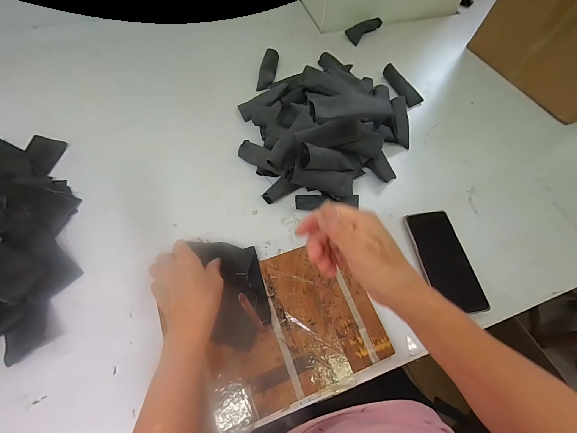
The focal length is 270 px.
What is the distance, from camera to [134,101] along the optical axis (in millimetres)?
572

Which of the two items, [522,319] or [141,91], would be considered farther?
[522,319]

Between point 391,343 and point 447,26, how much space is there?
0.807 m

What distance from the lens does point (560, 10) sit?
0.512 m

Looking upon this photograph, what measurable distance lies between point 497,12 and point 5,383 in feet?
3.510

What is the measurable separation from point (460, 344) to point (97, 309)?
0.421 metres

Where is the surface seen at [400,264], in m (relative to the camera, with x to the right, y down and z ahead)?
(0.093, 0.039, 0.225)

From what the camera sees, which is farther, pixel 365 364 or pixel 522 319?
pixel 522 319

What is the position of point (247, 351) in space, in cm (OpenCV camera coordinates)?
(-5.2, 17.2, 34.6)

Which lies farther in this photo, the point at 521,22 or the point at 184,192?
the point at 521,22

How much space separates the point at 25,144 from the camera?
47.3cm

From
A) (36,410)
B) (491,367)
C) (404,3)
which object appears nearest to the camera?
(491,367)

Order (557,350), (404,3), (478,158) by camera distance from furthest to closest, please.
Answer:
(557,350) > (404,3) > (478,158)

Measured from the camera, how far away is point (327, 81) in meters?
0.466

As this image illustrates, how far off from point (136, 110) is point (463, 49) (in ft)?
2.547

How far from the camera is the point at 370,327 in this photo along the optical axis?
36.8cm

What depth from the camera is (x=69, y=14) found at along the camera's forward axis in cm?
62.2

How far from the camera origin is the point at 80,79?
0.578m

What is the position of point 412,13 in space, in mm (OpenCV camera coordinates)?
(344, -561, 753)

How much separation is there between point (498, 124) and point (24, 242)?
854mm

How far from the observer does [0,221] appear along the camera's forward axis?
377 millimetres

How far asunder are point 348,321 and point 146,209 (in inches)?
13.79

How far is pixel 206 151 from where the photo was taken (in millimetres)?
496
